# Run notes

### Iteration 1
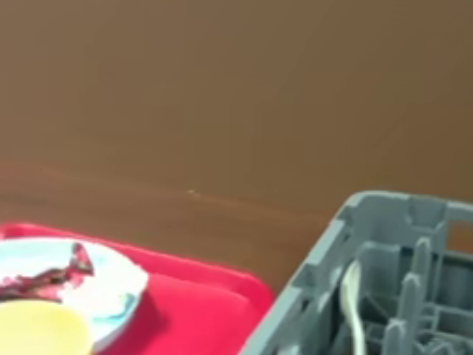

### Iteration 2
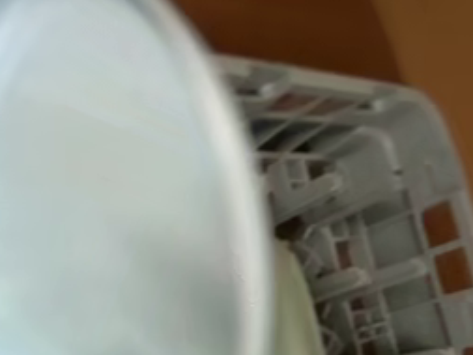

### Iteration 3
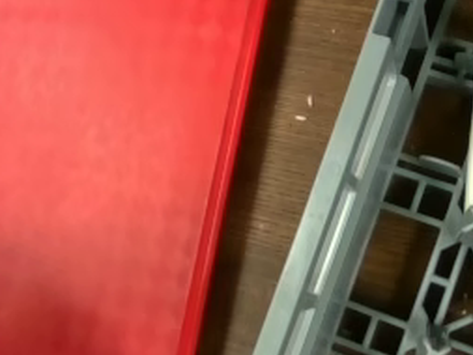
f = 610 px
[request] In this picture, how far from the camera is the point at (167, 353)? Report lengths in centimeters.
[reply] 33.7 centimetres
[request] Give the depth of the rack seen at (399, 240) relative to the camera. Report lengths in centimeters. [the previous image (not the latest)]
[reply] 41.1 centimetres
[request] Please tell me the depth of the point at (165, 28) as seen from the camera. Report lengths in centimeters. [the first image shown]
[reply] 66.1 centimetres
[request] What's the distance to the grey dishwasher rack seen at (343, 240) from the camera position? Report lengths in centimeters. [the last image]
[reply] 25.5 centimetres
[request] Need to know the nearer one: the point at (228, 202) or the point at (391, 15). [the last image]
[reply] The point at (391, 15)
